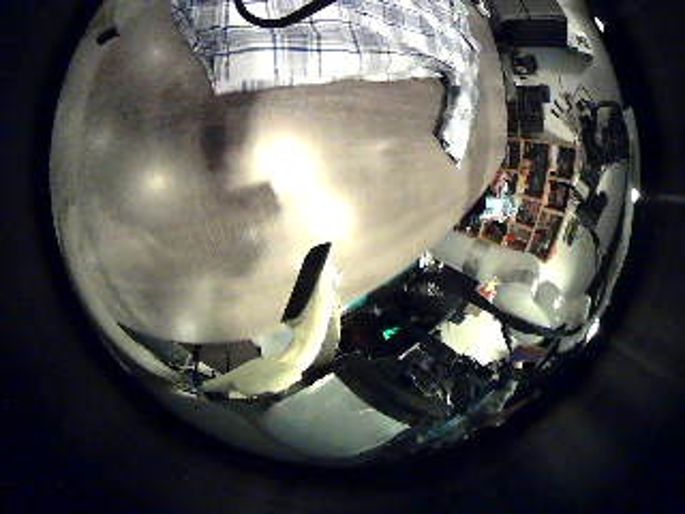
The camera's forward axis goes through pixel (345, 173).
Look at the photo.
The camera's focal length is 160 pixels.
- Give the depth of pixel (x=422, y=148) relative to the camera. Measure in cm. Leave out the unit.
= 19.6
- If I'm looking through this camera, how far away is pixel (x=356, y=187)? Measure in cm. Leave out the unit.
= 15.3
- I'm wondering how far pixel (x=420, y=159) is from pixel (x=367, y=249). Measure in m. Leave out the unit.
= 0.129
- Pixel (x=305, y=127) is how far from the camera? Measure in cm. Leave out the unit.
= 12.1
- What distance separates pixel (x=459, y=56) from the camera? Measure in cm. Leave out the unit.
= 21.2
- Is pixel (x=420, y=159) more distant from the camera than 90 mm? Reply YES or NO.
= YES.
